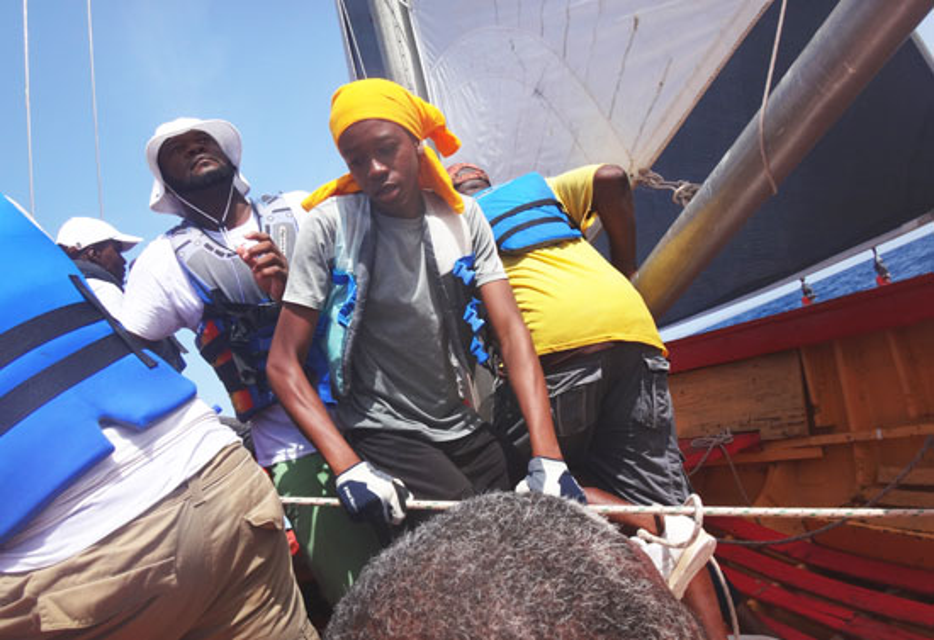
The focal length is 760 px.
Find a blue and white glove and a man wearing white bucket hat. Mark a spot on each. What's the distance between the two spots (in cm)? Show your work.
Blue and white glove: pixel (372, 494), depth ≈ 150.8 cm
Man wearing white bucket hat: pixel (235, 314), depth ≈ 185.0 cm
Difference across the image ≈ 52.2 cm
Depth difference = 185.0 − 150.8 = 34.2 cm
Straight-line distance = √(difference across the image² + depth difference²) = √(52.2² + 34.2²) = 62.4 cm
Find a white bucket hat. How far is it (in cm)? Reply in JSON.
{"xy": [179, 129], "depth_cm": 195.5}
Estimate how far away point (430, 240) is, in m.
1.796
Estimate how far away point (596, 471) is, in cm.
196.9
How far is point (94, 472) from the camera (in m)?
1.254
